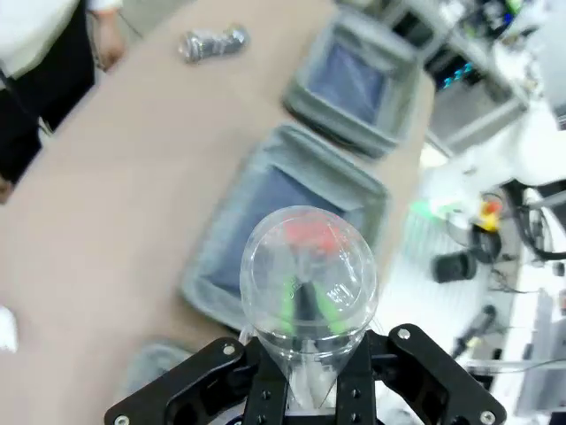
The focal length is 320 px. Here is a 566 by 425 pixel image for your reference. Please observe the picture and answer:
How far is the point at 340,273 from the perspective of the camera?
10.5 cm

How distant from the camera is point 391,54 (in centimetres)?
62.6

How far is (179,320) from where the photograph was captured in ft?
1.320

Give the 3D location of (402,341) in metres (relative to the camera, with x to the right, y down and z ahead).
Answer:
(0.042, 0.044, 0.104)

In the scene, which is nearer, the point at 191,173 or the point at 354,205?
the point at 191,173

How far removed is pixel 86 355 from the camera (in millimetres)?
340

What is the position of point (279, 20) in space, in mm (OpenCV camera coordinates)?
(-13, -426, 605)

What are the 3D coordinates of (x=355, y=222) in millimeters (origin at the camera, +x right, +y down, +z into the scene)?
(117, 9, 532)

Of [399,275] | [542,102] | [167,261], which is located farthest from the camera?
[542,102]

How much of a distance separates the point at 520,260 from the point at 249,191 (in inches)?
35.30

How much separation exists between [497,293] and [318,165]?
76.9cm

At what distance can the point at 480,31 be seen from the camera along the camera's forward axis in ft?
4.863

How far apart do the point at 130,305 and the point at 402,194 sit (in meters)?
0.517

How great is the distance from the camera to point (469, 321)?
2.611ft

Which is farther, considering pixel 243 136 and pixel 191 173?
pixel 243 136

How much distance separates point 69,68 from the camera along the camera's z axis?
427 millimetres

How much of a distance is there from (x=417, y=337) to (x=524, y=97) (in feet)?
6.277

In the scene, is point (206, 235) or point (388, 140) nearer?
point (206, 235)

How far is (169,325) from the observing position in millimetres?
395

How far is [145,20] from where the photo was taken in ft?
4.587

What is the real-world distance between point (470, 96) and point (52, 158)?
2.786 meters

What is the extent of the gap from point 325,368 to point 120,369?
15.07 inches

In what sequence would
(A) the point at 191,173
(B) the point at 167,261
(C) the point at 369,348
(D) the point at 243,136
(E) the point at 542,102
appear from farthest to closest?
1. (E) the point at 542,102
2. (D) the point at 243,136
3. (A) the point at 191,173
4. (B) the point at 167,261
5. (C) the point at 369,348
